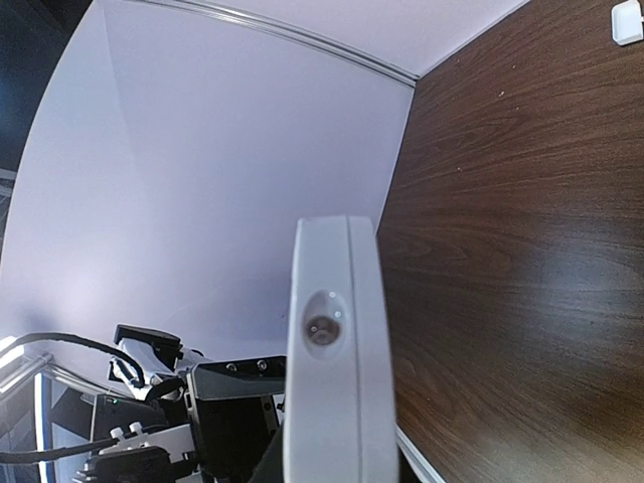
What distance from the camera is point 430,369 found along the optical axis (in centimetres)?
43.5

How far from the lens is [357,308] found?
0.200ft

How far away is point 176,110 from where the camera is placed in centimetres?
71.5

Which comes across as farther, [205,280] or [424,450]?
[205,280]

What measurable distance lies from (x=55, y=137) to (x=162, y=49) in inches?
13.77

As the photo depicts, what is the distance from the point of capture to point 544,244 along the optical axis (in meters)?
0.310

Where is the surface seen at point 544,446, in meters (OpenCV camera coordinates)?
(0.197, 0.186, 0.225)

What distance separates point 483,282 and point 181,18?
2.939ft

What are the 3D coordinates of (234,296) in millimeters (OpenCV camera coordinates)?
(-213, 132, 768)

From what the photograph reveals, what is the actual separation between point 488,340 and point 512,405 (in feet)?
0.281

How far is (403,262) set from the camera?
0.615 metres

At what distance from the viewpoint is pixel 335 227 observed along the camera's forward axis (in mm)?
70

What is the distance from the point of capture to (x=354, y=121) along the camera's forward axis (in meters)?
0.812

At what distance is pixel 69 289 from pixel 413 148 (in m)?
0.884

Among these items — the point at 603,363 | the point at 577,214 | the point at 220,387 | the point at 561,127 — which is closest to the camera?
the point at 220,387

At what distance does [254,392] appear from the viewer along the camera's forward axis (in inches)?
6.43

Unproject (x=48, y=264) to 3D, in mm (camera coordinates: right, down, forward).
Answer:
(-692, 61, 653)

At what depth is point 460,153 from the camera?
1.717 feet

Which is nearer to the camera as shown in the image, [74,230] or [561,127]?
[561,127]

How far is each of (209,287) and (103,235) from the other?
0.956 feet

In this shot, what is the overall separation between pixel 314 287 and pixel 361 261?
0.011 metres

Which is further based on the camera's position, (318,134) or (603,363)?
(318,134)

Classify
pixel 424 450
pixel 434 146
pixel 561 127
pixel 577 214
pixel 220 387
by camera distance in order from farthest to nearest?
pixel 434 146
pixel 424 450
pixel 561 127
pixel 577 214
pixel 220 387
